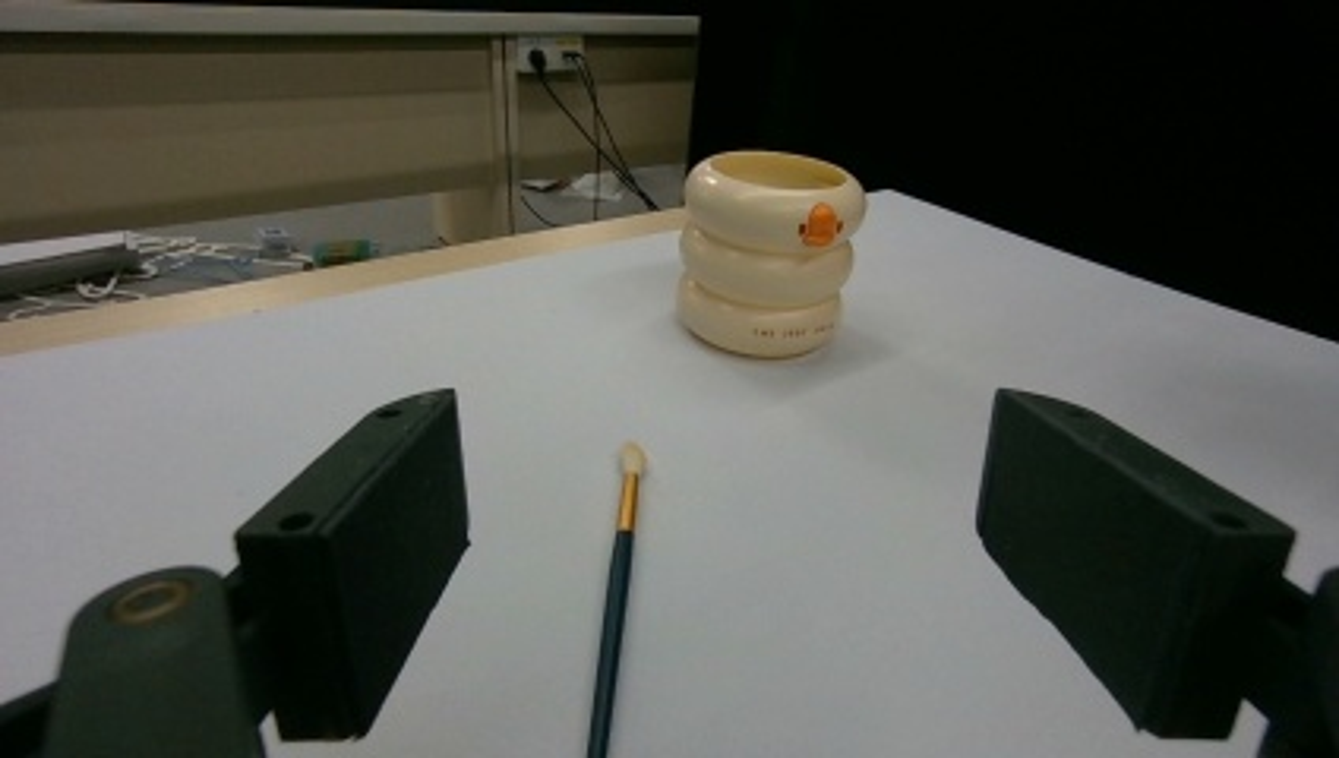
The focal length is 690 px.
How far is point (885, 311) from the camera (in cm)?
47.6
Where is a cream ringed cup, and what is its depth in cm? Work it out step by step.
Pixel: (775, 266)
Edge pixels: (679, 246), (852, 264)
Size in the image = sqrt((852 - 679)^2 + (264 - 246)^2) = 174 px
Physical size: about 9.9 cm
Distance = focal length * physical size / size in the image = 690 * 9.9 / 174 = 39.3 cm
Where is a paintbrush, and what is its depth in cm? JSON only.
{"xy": [614, 589], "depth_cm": 25.0}
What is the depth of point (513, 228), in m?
1.888
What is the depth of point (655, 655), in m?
0.233
